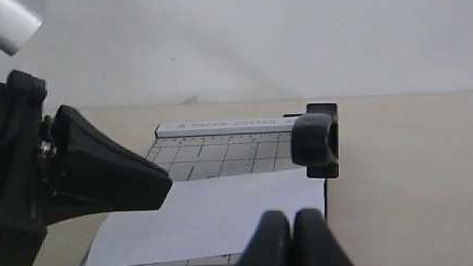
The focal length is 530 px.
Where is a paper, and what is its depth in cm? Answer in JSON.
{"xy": [208, 217], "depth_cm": 42.7}
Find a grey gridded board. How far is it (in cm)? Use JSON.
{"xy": [215, 149], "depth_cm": 52.9}
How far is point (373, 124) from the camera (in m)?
0.623
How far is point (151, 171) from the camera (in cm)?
31.2
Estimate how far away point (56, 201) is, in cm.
29.3
